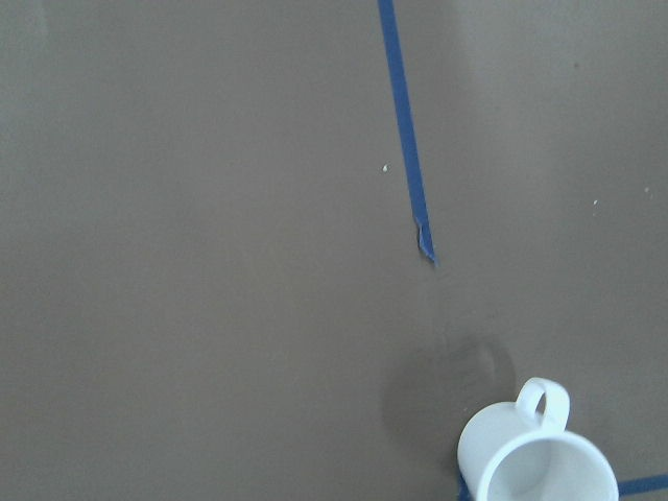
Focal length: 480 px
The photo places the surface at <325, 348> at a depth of 33.3 cm.
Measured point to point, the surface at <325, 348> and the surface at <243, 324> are 5.8 cm apart.
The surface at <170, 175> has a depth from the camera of 33.2 cm.
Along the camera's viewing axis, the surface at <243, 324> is 33.2 cm out.
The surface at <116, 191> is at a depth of 33.3 cm.
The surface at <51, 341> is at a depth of 33.3 cm.
